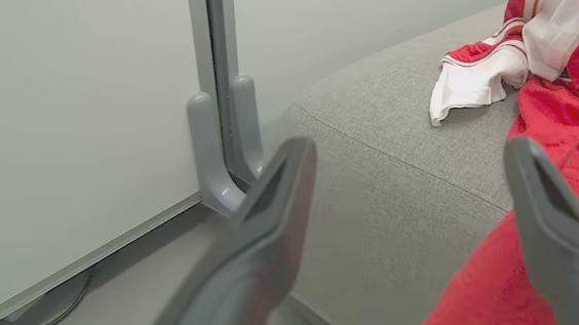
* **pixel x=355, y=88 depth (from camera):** 52.6cm.
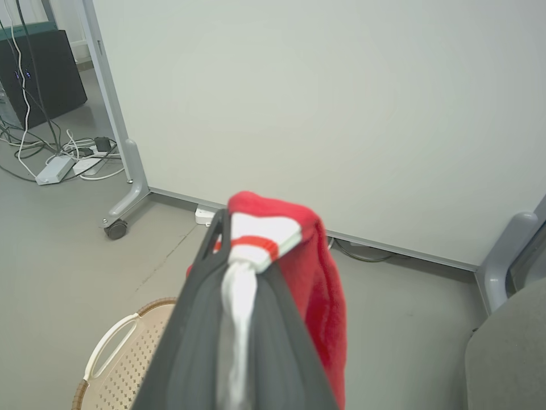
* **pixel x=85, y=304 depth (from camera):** 61.0cm.
